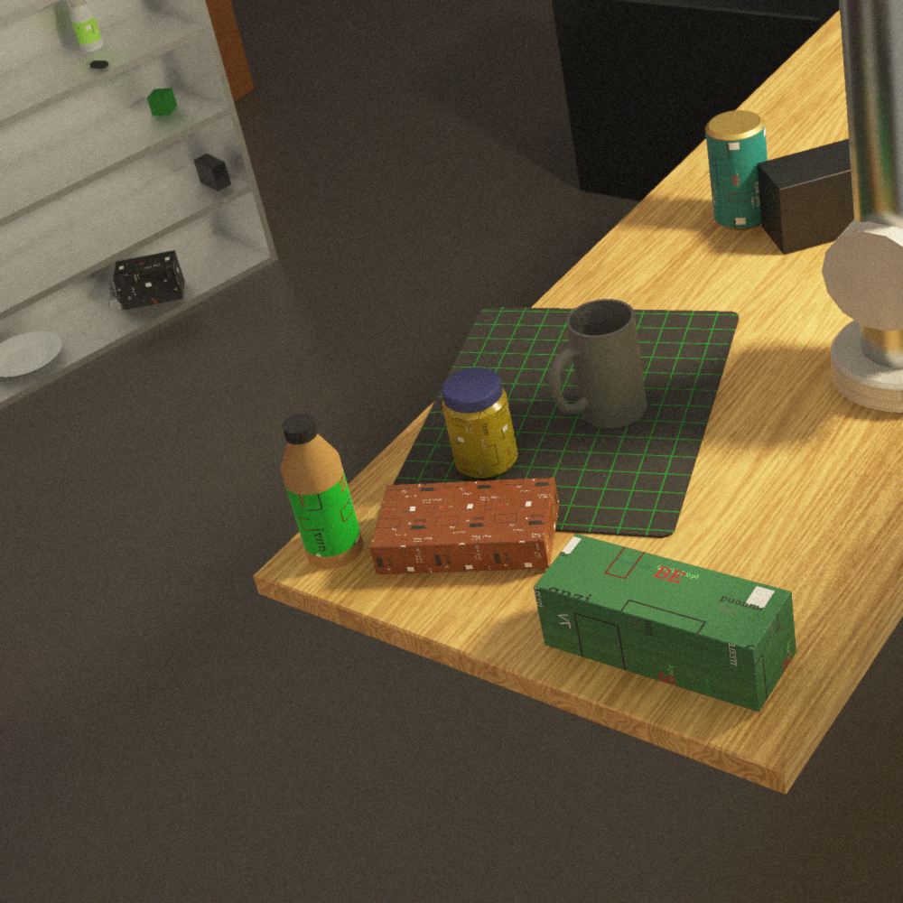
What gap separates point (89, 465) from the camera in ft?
9.809

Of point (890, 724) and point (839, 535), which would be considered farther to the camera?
point (890, 724)

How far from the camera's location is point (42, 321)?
339.5cm

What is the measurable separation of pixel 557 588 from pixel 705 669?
14.0 cm

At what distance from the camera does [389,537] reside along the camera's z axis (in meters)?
1.546

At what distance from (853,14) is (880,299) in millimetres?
270

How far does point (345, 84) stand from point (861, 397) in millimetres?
2679

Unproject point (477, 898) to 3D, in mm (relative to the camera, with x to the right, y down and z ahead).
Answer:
(32, 555, 2089)

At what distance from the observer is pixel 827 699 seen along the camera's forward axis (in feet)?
4.409

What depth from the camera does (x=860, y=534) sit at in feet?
4.889

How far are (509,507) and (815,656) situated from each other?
0.318 meters

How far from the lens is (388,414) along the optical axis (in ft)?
9.677

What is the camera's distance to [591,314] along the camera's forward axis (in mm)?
1666

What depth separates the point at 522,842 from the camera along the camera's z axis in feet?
7.039

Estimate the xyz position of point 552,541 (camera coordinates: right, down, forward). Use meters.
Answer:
(0.092, 0.082, 1.544)

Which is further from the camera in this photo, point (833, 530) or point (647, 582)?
point (833, 530)

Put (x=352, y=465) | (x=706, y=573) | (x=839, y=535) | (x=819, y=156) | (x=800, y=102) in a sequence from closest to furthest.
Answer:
(x=706, y=573) < (x=839, y=535) < (x=819, y=156) < (x=800, y=102) < (x=352, y=465)
